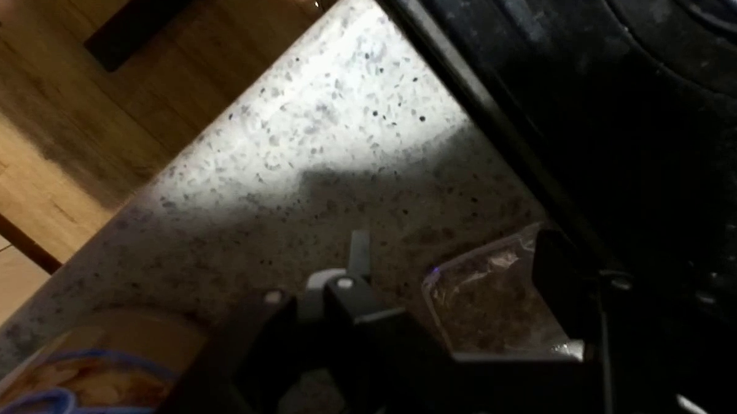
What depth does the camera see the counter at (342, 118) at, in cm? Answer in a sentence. The counter at (342, 118) appears at a camera distance of 19.8 cm.
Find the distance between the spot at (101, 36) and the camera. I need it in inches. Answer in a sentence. From the viewpoint of this photo, the spot at (101, 36) is 35.4 in away.
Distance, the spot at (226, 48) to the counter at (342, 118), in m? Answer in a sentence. A straight line from the spot at (226, 48) to the counter at (342, 118) would be 0.864 m long.
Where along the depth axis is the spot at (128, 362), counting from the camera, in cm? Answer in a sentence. The distance between the lens and the spot at (128, 362) is 17.2 cm.
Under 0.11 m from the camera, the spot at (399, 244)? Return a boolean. false
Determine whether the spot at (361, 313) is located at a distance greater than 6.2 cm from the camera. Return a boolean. true
